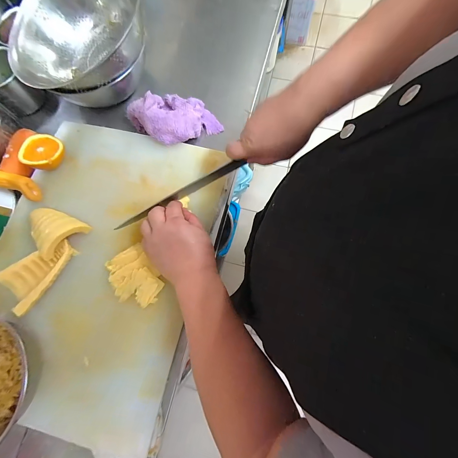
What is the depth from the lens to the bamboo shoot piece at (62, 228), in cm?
39.3
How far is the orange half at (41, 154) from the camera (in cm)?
43.7
